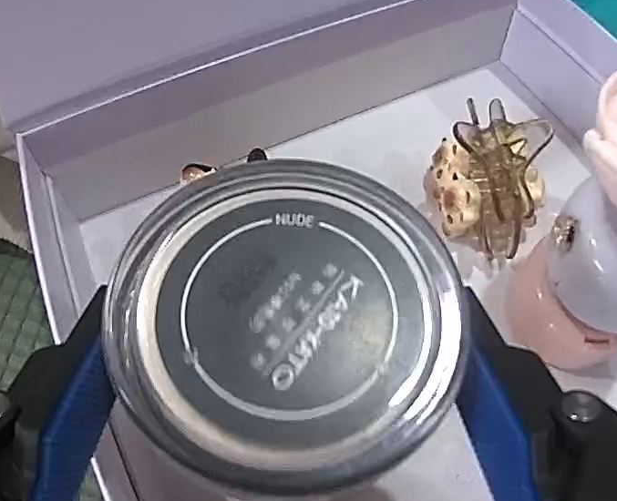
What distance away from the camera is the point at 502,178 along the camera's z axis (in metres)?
0.186

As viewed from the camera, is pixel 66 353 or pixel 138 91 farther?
pixel 138 91

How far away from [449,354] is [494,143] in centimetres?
11.6

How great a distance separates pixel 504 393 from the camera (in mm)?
81

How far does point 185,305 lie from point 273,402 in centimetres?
2.1

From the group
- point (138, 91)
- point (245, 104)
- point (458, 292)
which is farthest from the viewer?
point (245, 104)

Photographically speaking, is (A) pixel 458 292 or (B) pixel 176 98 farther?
(B) pixel 176 98

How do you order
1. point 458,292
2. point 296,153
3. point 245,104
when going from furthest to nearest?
point 296,153 → point 245,104 → point 458,292

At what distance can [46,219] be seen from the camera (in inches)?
6.34

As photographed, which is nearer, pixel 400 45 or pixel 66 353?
pixel 66 353

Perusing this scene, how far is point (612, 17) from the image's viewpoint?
28.0cm

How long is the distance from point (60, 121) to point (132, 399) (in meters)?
0.116

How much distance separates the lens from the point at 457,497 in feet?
0.533

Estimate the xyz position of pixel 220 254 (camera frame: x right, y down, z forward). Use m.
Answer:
(-0.015, 0.001, 0.092)

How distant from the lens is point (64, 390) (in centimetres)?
7.9

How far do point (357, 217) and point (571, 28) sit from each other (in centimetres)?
16.8

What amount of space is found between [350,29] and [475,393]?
147 millimetres

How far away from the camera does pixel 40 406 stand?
0.074 metres

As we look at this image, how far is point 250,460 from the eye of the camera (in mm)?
81

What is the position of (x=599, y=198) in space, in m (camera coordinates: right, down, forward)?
(0.083, -0.012, 0.144)

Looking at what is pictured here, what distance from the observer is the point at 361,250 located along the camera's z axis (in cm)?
9.5

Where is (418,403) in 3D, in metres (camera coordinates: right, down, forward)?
(0.017, 0.025, 0.086)
